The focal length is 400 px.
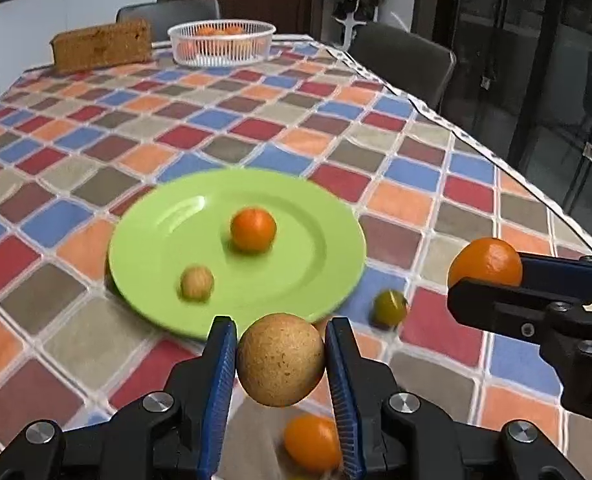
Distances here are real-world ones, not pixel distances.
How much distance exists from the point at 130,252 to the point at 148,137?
0.267 meters

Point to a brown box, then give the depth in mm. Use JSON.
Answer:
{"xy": [101, 44], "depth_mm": 787}

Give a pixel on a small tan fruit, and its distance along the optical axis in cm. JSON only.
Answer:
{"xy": [197, 283], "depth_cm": 28.2}

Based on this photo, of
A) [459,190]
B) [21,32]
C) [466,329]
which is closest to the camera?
[466,329]

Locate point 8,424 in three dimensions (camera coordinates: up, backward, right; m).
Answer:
(-0.127, -0.195, -0.191)

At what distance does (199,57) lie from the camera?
81.1 centimetres

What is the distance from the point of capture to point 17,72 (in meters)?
1.495

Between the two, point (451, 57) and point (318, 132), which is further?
point (451, 57)

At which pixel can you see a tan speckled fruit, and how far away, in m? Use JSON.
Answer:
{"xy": [280, 358], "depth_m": 0.107}

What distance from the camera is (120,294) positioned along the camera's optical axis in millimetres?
298

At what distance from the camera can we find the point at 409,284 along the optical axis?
0.331 meters

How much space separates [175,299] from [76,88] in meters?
0.671

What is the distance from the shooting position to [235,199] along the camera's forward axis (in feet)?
1.304

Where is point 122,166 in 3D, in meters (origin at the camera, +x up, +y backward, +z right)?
(0.090, -0.453, -0.214)

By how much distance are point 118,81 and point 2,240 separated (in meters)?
0.524

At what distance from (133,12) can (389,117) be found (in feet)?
3.229

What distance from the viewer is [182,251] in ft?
1.100

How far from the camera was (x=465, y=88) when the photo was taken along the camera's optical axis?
68.04 inches

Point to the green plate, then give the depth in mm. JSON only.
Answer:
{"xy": [317, 285], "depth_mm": 304}

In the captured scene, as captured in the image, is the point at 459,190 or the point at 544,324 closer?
the point at 544,324

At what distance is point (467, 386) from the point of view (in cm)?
25.3
